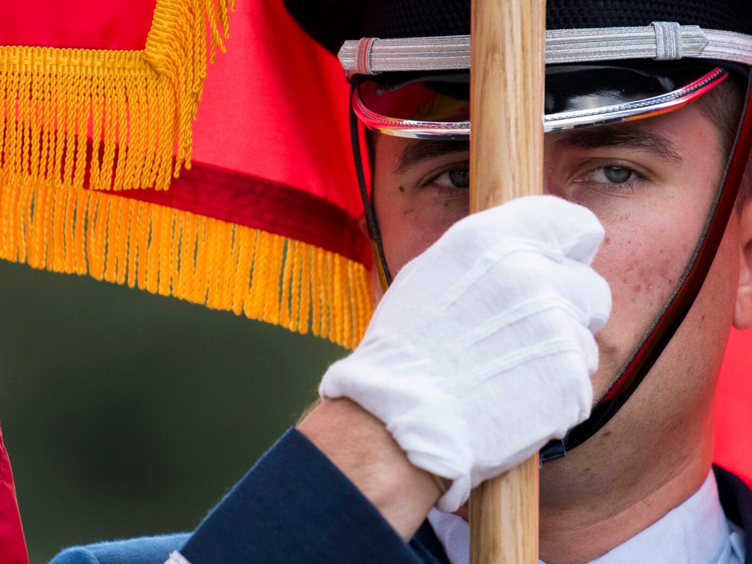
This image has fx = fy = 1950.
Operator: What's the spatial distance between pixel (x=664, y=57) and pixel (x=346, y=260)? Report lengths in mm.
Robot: 260
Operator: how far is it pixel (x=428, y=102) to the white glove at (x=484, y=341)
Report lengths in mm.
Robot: 195
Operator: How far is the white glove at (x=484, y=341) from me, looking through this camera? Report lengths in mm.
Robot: 769
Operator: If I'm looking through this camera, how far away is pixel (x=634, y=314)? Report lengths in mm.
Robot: 927
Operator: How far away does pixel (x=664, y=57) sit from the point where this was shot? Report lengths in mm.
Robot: 915
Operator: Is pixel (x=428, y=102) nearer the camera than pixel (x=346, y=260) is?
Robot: Yes
